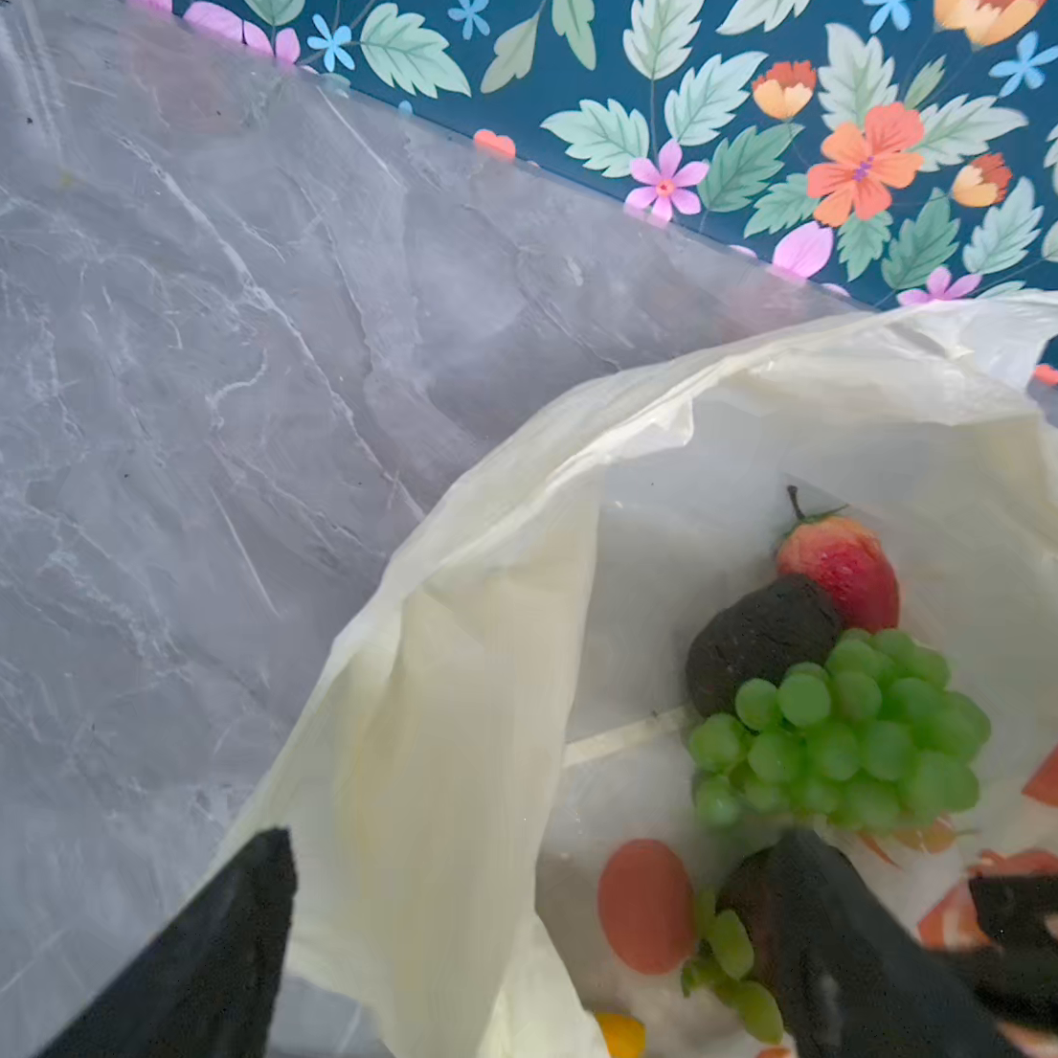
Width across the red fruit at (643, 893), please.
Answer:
4.0cm
